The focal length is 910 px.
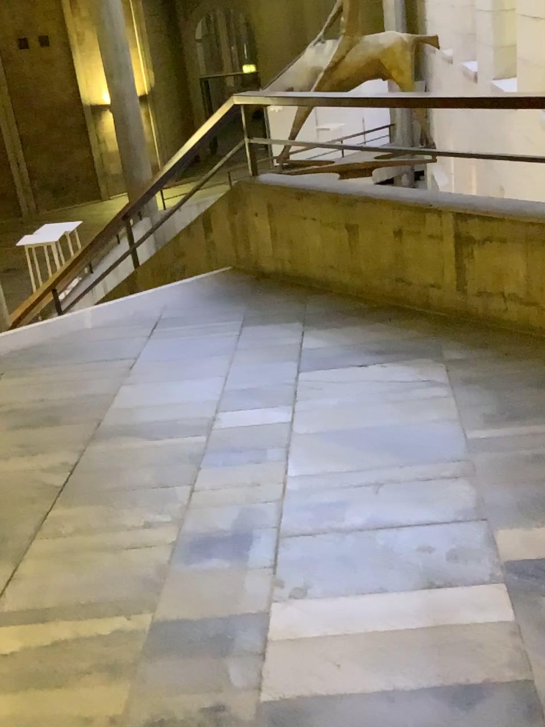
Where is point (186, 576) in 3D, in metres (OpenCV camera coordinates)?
(-0.23, 0.58, 2.45)

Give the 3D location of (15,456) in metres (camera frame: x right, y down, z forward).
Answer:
(-0.93, 0.34, 3.34)

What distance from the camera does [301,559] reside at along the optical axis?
2.45m

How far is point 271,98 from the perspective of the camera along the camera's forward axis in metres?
4.94

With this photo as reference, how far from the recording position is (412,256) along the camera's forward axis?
4.22 m

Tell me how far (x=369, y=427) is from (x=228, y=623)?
3.67 ft

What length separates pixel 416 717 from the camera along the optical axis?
6.05ft

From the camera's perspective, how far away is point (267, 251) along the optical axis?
503 cm

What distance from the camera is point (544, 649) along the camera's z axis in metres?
1.98

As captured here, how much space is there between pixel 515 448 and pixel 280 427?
0.85 metres

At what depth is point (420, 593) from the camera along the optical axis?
2.24 metres

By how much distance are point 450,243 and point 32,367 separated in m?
1.98

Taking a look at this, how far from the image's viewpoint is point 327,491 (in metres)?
2.79

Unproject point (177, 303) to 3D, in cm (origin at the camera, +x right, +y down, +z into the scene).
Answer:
(-50, -32, 488)

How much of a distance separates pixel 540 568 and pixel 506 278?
1.78 m

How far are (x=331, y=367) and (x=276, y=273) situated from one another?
1.37 metres

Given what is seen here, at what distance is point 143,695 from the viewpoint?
2032mm
